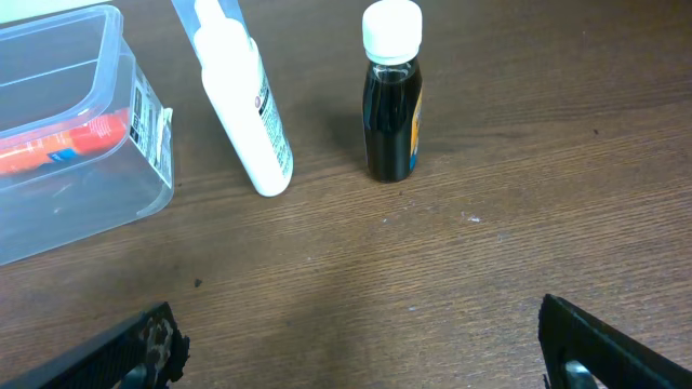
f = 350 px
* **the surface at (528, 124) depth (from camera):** 26.8 cm
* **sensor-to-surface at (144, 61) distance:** 39.3 cm
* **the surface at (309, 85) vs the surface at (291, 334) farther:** The surface at (309, 85)
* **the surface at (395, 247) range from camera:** 22.1 cm
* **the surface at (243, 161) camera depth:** 22.8 cm
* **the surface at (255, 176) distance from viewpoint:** 23.8 cm
